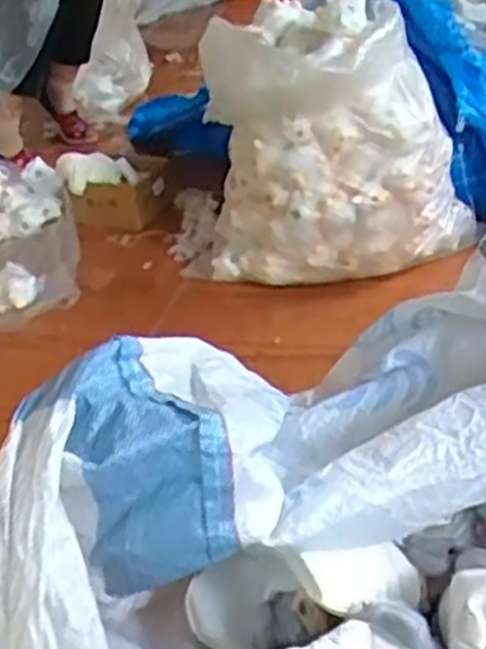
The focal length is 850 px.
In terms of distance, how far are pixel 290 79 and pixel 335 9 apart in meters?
0.170

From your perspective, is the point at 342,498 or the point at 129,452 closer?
the point at 129,452

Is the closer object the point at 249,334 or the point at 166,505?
the point at 166,505

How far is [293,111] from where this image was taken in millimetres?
1283

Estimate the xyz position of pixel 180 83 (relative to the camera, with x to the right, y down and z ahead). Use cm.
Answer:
(-19.1, -73.0, 255.6)

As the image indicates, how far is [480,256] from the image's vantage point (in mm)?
1068

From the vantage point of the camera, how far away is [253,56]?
127.2cm

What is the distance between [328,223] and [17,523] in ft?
2.813

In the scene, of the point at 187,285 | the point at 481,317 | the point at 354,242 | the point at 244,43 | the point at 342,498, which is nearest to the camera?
the point at 342,498

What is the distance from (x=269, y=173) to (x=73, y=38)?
83.8cm

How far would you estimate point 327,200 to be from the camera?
4.404 feet

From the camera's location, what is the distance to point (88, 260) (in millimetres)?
1759

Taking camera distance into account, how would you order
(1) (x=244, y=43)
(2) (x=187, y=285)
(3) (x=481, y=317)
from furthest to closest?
(2) (x=187, y=285) → (1) (x=244, y=43) → (3) (x=481, y=317)

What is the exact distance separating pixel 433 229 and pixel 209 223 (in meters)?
0.451

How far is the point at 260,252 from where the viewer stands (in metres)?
1.470

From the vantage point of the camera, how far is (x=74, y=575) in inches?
26.07

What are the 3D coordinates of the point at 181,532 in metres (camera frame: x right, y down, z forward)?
(-0.050, 0.170, 0.719)

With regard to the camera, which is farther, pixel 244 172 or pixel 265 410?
pixel 244 172

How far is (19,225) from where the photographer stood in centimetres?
177.4

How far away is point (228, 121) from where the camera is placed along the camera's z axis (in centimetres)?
137.8

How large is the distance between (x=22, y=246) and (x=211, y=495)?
1053mm

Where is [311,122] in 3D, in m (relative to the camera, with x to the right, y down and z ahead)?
(0.105, -0.312, 1.296)

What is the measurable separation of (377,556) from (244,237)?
767 mm
